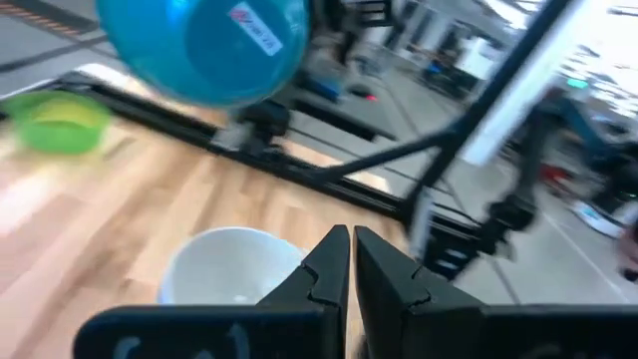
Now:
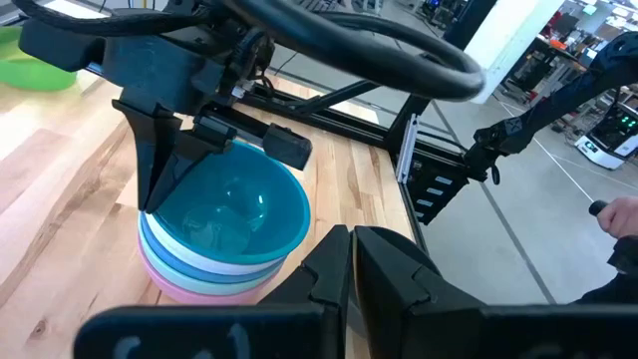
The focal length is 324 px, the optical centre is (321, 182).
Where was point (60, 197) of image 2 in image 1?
[69, 271]
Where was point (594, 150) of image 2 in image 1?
[596, 217]
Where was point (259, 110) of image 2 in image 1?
[276, 177]
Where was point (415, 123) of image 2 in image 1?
[426, 194]
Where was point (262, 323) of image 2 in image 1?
on the gripper
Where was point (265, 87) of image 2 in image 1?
[282, 154]
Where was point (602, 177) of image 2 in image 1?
[606, 245]
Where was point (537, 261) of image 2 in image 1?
hidden
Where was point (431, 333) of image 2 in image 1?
on the gripper
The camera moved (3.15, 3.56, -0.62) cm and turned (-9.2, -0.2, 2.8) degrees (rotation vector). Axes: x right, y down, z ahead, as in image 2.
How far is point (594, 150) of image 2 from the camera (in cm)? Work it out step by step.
In image 1: (596, 217)
Lens distortion: small
Corrected for the turn = (596, 217) rotated by (9.2, 0.2, -2.8) degrees = (598, 151)
Disparity in x = 598 - 594 = 4 px, too small to triangulate
Estimated depth ~ 408.9 cm
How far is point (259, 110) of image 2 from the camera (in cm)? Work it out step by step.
In image 1: (276, 177)
Lens distortion: small
Corrected for the turn = (276, 177) rotated by (9.2, 0.2, -2.8) degrees = (275, 127)
Disparity in y = 127 - 110 = 17 px
Pixels from centre = 127 - 182 = -55 px
Depth = (focal length * move down - pixels from centre * move ahead) / disparity = (324 * 3.56 - (-55) * (-0.62)) / 17 = (1153.44 - 34.1) / 17 = 1119.34 / 17 = 65.8 cm
